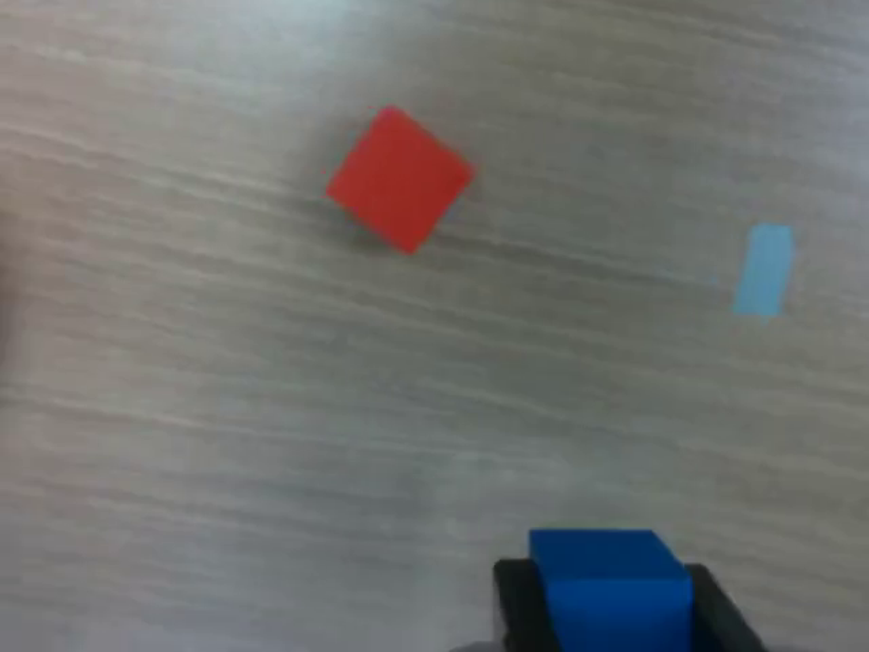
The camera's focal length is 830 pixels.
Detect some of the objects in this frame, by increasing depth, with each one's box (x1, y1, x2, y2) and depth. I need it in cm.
- red cube: [327, 106, 474, 254]; 19.3 cm
- light blue tape piece: [732, 223, 794, 316]; 21.9 cm

